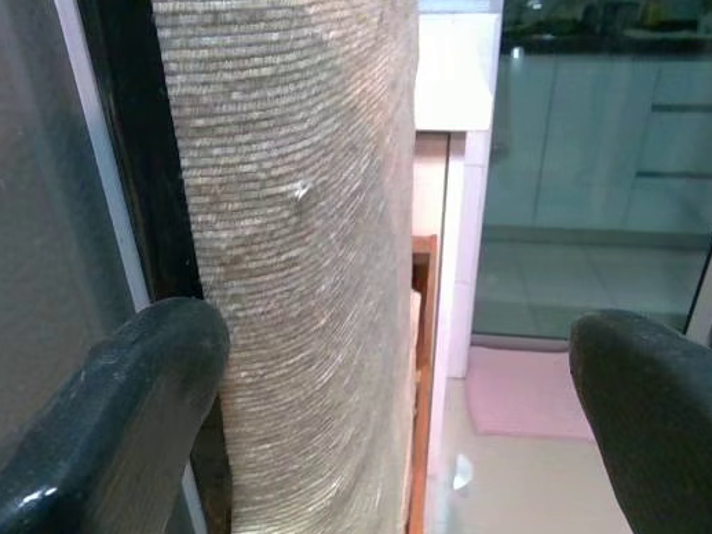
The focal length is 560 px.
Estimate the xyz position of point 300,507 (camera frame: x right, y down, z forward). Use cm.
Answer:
(-1.4, 6.0, 13.7)

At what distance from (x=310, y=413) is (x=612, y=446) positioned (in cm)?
6.5

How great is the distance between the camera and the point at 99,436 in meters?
0.060

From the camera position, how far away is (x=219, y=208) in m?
0.099

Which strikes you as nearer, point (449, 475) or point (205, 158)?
point (205, 158)

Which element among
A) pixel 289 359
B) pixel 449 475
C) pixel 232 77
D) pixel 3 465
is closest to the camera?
pixel 3 465

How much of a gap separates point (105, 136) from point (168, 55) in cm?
1.8

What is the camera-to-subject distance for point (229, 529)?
0.135 metres

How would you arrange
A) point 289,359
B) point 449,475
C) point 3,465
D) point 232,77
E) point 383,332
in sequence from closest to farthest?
point 3,465
point 232,77
point 289,359
point 383,332
point 449,475

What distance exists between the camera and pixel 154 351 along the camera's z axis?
0.251ft

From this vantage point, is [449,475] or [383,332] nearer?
[383,332]

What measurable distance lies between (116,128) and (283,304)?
0.145ft

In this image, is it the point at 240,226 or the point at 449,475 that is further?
the point at 449,475

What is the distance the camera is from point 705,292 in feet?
4.205

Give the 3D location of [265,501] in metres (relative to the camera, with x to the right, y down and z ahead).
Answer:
(-0.022, 0.057, 0.131)

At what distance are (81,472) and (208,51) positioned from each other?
6.5 cm

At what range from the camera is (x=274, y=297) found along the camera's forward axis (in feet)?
0.360

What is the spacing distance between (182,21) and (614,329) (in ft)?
0.274

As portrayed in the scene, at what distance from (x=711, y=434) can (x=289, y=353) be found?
76 millimetres

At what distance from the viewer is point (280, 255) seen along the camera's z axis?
0.106 meters

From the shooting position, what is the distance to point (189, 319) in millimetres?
94

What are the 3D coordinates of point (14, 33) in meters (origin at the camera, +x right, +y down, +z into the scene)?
(-0.054, -0.037, 0.088)

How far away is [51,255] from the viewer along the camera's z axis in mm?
106
